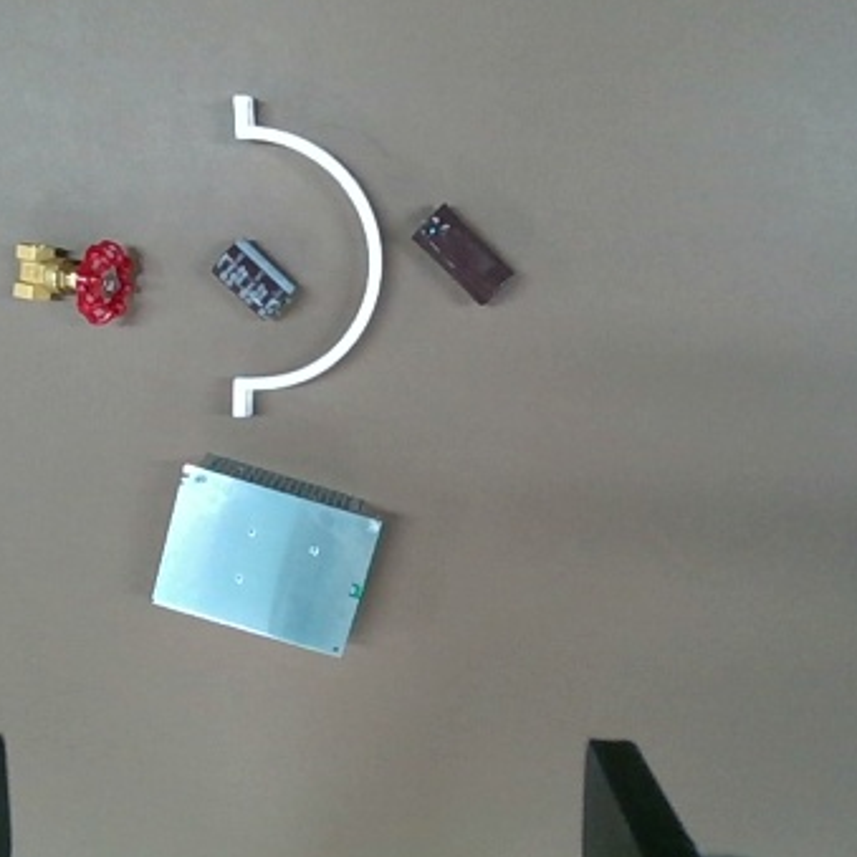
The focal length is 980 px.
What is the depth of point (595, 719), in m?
0.673
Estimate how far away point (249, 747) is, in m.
0.695
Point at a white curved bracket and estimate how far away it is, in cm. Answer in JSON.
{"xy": [251, 132], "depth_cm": 59.5}
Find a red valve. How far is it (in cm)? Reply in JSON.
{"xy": [104, 274], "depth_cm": 60.5}
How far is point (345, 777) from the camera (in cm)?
69.4
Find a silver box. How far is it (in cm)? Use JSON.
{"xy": [266, 552], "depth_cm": 62.9}
